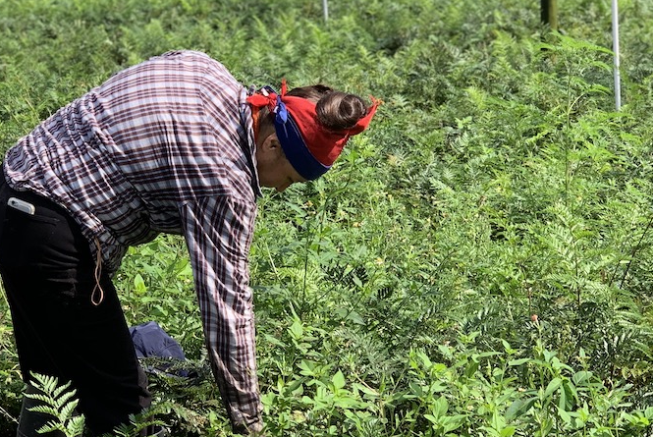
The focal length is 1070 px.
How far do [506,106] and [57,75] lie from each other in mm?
4853

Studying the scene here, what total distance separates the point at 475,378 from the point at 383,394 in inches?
12.7

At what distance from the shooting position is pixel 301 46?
11.6 metres

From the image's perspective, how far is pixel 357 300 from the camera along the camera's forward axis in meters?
4.46

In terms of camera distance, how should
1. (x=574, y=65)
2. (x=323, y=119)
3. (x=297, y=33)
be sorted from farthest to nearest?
(x=297, y=33), (x=574, y=65), (x=323, y=119)

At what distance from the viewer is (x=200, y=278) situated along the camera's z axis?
309cm

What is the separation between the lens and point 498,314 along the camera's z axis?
4291 millimetres

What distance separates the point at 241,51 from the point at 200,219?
27.8ft

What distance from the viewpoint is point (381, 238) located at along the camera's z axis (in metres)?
5.28

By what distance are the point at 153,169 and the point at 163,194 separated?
0.29ft

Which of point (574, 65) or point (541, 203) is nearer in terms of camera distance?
point (541, 203)

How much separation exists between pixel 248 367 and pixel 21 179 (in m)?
0.91

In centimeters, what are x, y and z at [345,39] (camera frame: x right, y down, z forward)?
(21, -205, 1223)

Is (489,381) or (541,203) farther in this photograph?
(541,203)

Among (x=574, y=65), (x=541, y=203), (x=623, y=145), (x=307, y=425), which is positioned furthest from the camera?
(x=574, y=65)

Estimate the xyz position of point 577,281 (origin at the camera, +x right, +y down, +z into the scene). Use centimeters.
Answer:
(100, 25, 424)

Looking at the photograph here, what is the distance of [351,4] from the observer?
51.0 ft

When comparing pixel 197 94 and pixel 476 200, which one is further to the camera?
pixel 476 200

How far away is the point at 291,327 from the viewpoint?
13.2ft

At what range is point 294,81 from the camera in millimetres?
9459

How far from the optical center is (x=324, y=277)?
4854 mm

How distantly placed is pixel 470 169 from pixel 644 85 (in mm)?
3030

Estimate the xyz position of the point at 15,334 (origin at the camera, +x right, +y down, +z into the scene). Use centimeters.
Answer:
(-104, 39, 358)
